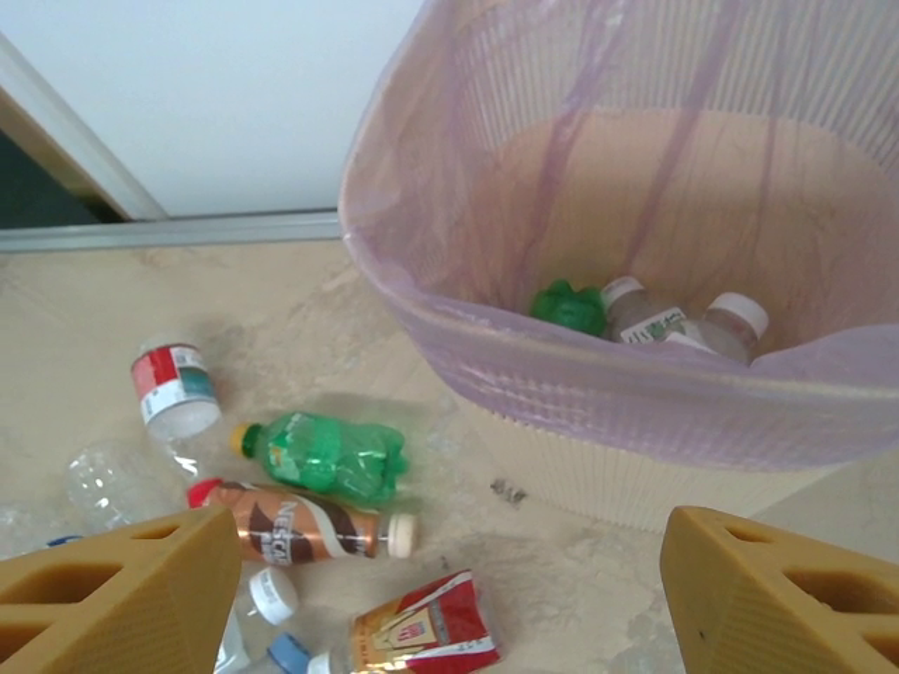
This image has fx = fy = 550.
[request] Which direction would be a mistaken instruction for sliding from the green bottle at column 326, row 455 over to the white-capped bottle at column 732, row 326 in this image, left or right?
[reply] left
[request] Counting the green bottle at column 326, row 455 and the white-capped bottle at column 732, row 326, how many lie further right in the image than the white-capped bottle at column 732, row 326: one or none?
[reply] none
